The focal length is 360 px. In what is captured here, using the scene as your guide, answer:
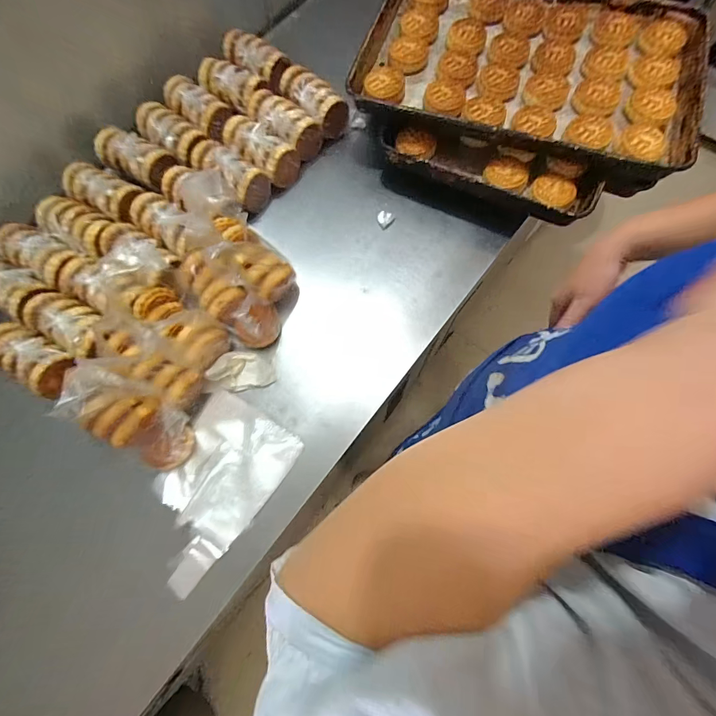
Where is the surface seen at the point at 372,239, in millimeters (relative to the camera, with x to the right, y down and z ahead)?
(28, -232, 702)

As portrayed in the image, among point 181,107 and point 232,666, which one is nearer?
point 181,107

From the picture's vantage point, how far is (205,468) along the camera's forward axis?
57.8 cm

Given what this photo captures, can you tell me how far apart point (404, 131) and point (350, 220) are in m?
0.187

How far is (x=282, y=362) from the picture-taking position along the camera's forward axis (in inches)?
25.05

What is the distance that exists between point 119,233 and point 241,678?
1.417 m

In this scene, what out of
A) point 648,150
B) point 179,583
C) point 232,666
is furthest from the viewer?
point 232,666

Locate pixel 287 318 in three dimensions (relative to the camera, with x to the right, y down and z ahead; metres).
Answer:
(-0.131, -0.074, 0.663)

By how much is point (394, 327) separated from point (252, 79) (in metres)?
0.599

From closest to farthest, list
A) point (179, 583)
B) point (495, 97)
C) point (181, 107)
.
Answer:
point (179, 583) → point (495, 97) → point (181, 107)

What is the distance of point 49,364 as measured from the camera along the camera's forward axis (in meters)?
0.567

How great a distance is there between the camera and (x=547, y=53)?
68.5 cm

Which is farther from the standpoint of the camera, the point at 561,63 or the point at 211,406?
the point at 561,63

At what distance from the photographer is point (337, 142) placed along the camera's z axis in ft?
2.568

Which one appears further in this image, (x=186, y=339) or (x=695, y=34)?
(x=695, y=34)

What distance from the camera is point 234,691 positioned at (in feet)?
3.872

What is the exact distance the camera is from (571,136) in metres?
0.619

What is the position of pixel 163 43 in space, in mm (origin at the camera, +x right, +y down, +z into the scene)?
(-488, -788, 898)

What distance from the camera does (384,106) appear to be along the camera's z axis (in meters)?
0.647

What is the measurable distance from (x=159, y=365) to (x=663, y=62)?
40.94 inches

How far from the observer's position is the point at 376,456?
135.7 cm

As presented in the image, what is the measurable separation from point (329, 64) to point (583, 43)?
2.284ft

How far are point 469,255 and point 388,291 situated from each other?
0.173 meters
